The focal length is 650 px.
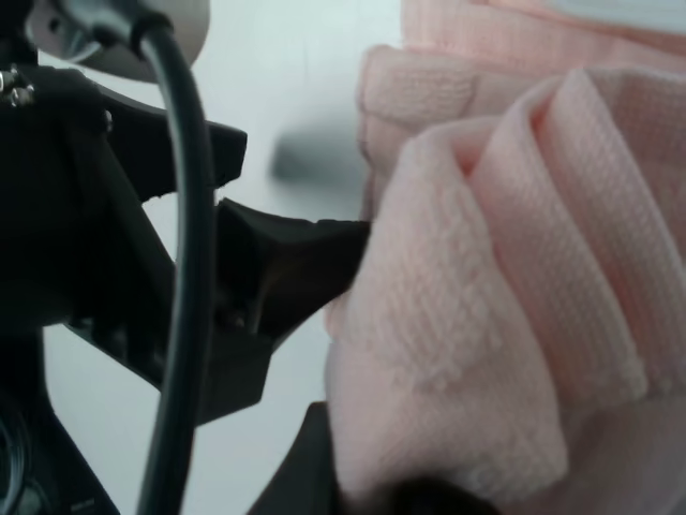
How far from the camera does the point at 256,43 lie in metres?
0.252

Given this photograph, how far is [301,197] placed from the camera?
0.251 metres

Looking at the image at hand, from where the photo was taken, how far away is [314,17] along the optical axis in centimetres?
22.5

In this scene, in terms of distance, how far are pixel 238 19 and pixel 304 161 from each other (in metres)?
0.064

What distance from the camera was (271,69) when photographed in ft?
0.818

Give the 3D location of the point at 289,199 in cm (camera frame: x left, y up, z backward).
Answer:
(2.2, 2.4, -25.6)

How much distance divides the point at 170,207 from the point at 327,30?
0.456 feet

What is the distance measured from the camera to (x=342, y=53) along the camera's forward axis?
0.220 meters

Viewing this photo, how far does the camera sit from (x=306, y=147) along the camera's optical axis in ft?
0.798

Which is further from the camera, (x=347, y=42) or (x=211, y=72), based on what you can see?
(x=211, y=72)

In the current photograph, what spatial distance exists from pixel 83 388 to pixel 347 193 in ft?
1.088

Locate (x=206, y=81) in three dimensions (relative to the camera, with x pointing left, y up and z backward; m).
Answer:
(0.060, 0.077, -0.284)

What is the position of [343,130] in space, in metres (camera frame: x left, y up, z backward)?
(0.001, 0.045, -0.227)

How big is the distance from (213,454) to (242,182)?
0.148 m

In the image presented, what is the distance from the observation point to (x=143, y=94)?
328 mm

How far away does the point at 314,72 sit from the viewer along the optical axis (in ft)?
0.762

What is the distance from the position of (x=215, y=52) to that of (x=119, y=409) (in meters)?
0.259

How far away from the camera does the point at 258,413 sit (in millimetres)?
299
